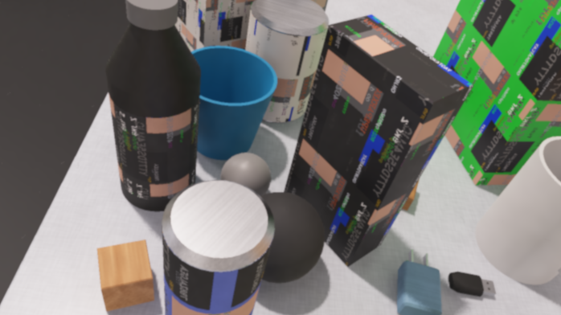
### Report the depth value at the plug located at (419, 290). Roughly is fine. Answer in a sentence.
It's 0.34 metres away.

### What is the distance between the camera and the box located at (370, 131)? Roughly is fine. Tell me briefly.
Approximately 0.29 metres.

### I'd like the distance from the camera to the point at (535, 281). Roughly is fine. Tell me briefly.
About 0.38 metres.

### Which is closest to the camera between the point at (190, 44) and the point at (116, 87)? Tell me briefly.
the point at (116, 87)

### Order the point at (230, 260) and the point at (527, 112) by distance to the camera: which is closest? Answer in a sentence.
It looks like the point at (230, 260) is nearer.

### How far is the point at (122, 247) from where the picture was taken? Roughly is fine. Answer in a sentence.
The depth is 0.31 metres.

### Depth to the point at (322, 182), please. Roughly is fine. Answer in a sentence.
I'd say 0.35 metres.

